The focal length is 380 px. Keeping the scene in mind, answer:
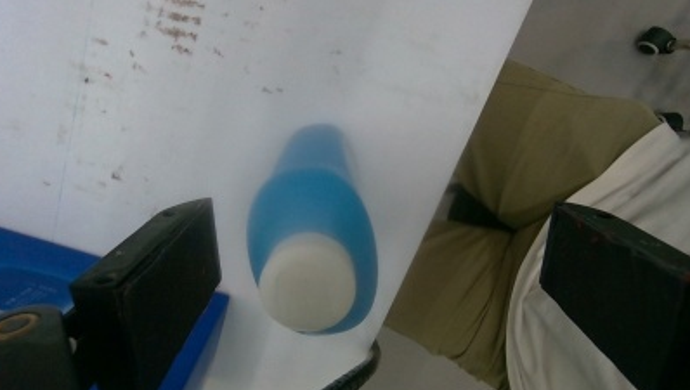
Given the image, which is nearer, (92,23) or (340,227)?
(340,227)

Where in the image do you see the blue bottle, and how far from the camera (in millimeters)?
(314, 234), 135 millimeters

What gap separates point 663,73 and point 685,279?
4.267 feet

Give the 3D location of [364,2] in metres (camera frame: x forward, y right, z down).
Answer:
(0.284, 0.015, -0.147)

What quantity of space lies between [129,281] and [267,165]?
254 mm

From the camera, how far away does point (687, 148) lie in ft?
1.316

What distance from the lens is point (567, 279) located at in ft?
0.291

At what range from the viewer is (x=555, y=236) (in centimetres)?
9.3

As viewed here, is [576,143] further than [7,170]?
Yes

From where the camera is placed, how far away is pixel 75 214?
320 millimetres

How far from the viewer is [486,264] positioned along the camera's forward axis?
502 mm

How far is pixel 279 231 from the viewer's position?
0.456ft

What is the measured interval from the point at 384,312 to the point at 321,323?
23.7 centimetres

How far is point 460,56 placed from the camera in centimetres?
29.7

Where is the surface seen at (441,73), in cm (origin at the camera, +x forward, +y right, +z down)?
(29.9, 7.7, -9.7)

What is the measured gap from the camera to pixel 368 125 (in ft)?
1.010

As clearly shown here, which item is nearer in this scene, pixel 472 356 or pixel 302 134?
pixel 302 134

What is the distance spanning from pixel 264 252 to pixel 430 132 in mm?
212
